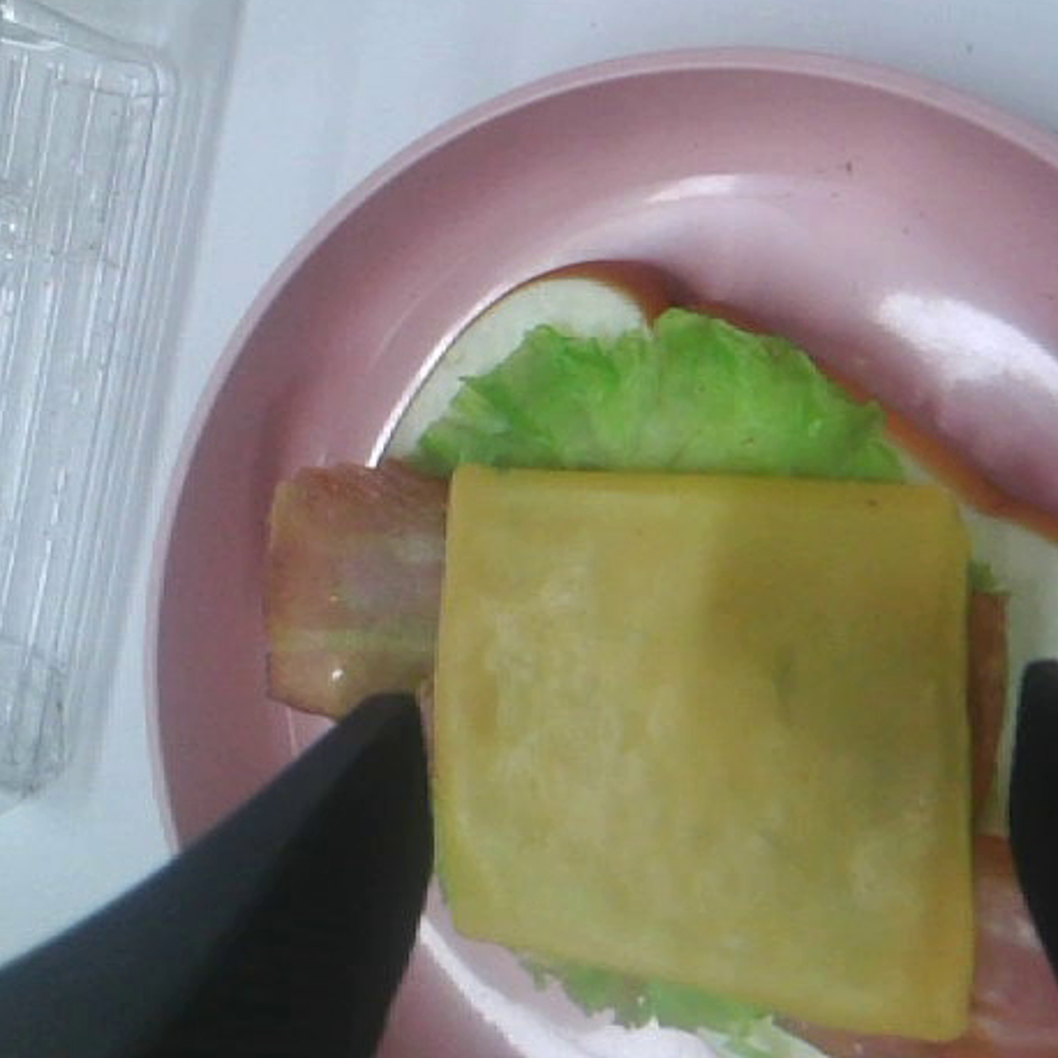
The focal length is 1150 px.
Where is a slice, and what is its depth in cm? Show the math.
Location: (705, 733)
Edge pixels: (698, 986), (716, 476)
Span in the image = sqrt((716 - 698)**2 + (986 - 476)**2) = 510 px
Physical span ~ 7.6 cm
Depth = focal length * physical span / span in the image = 1150 * 7.6 / 510 = 17.1 cm
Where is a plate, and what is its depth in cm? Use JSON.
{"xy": [895, 225], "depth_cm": 19.0}
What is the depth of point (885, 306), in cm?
19.4
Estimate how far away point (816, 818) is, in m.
0.163
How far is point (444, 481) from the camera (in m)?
0.197
